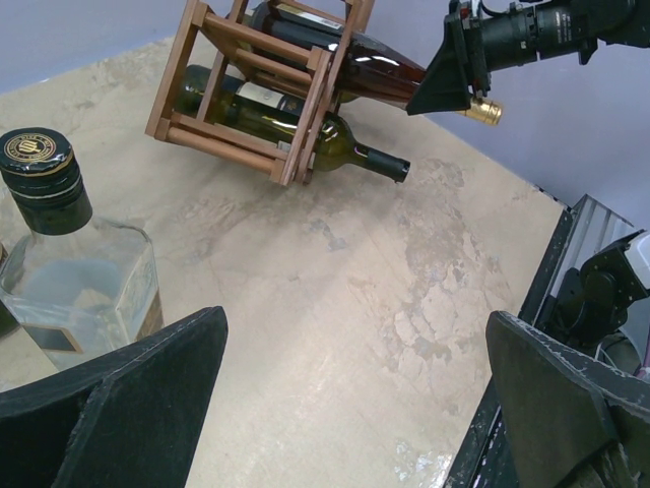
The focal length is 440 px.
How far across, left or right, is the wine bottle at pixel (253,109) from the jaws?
12.4 cm left

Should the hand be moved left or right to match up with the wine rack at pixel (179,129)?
left

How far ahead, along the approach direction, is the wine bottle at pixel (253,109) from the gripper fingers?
33.6 cm

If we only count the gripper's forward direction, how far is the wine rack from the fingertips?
25.5 cm

